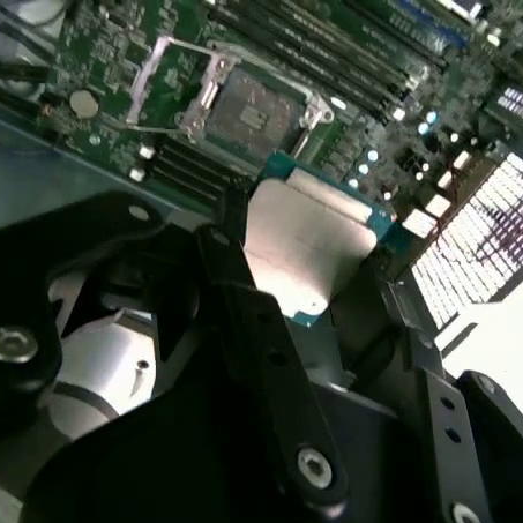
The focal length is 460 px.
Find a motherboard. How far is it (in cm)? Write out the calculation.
Position in the image: (176, 92)
Endpoints: (44, 106), (479, 106)
Span in pixels = 479 - 44 = 435 px
Real span: about 31.8 cm
Distance from the camera = focal length * real span / span in pixels = 460 * 31.8 / 435 = 33.6 cm
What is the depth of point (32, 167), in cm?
31.5
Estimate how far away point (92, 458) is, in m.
0.058
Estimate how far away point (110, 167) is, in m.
0.363
